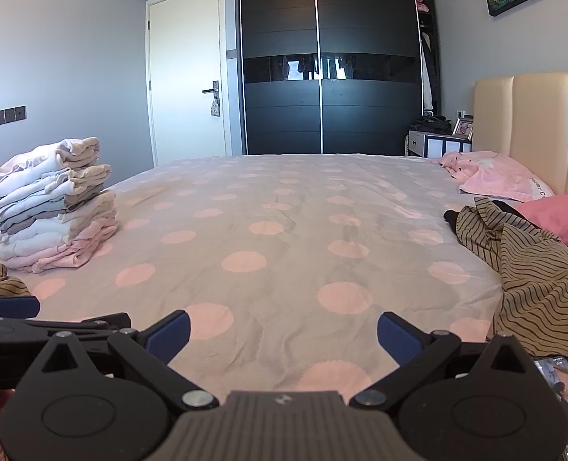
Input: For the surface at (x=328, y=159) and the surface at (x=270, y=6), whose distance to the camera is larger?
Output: the surface at (x=270, y=6)
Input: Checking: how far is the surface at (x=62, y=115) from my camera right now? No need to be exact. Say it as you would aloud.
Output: one hundred fifty centimetres
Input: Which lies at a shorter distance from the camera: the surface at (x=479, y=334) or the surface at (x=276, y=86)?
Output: the surface at (x=479, y=334)
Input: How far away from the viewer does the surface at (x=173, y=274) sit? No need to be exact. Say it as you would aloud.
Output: forty-three centimetres
